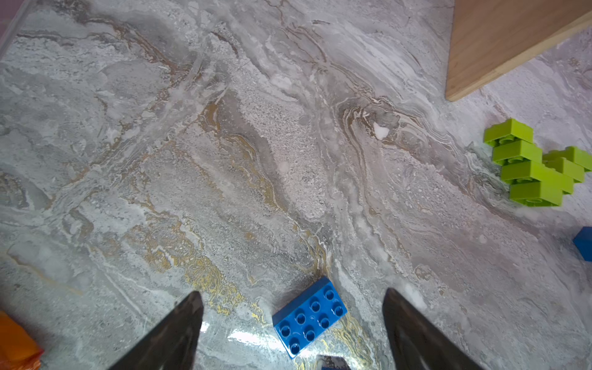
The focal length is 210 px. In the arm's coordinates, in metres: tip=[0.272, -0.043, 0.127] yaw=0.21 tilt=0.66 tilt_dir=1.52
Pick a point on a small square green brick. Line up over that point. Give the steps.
Small square green brick: pixel (510, 131)
Spot straight below the gripper: (270, 255)
Offset right in the image ≈ 0.282 m
Offset up in the image ≈ 0.129 m
Image right, in the arm's axes = (cos(yaw), sin(yaw)) = (cos(0.21), sin(0.21)) = (0.978, 0.208)
Image up, in the arm's axes = (-sin(yaw), cos(yaw)) = (-0.208, 0.978)
Move = offset right × image right + offset up × image up = 0.282 × (0.978, 0.208) + 0.129 × (-0.208, 0.978) = (0.249, 0.185) m
Goal = tip + move = (0.272, -0.043) + (0.249, 0.185) = (0.521, 0.142) m
Distance to move = √(0.249² + 0.185²) = 0.310 m
Lined up before moving (within 0.02 m)? 0.310 ≥ 0.02, so no
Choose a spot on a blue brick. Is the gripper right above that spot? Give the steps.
Blue brick: pixel (317, 309)
Spot straight below the gripper: (270, 255)
Offset right in the image ≈ 0.041 m
Offset up in the image ≈ -0.042 m
Image right, in the arm's axes = (cos(yaw), sin(yaw)) = (cos(0.21), sin(0.21)) = (0.978, 0.208)
Image up, in the arm's axes = (-sin(yaw), cos(yaw)) = (-0.208, 0.978)
Move = offset right × image right + offset up × image up = 0.041 × (0.978, 0.208) + (-0.042) × (-0.208, 0.978) = (0.049, -0.033) m
Goal = tip + move = (0.272, -0.043) + (0.049, -0.033) = (0.321, -0.076) m
Distance to move = √(0.049² + (-0.033)²) = 0.059 m
Lined up (within 0.02 m)? 0.059 ≥ 0.02, so no
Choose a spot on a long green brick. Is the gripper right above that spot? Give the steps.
Long green brick: pixel (533, 194)
Spot straight below the gripper: (270, 255)
Offset right in the image ≈ 0.311 m
Offset up in the image ≈ 0.059 m
Image right, in the arm's axes = (cos(yaw), sin(yaw)) = (cos(0.21), sin(0.21)) = (0.978, 0.208)
Image up, in the arm's axes = (-sin(yaw), cos(yaw)) = (-0.208, 0.978)
Move = offset right × image right + offset up × image up = 0.311 × (0.978, 0.208) + 0.059 × (-0.208, 0.978) = (0.292, 0.122) m
Goal = tip + move = (0.272, -0.043) + (0.292, 0.122) = (0.564, 0.079) m
Distance to move = √(0.292² + 0.122²) = 0.316 m
Lined up (within 0.02 m)? 0.316 ≥ 0.02, so no
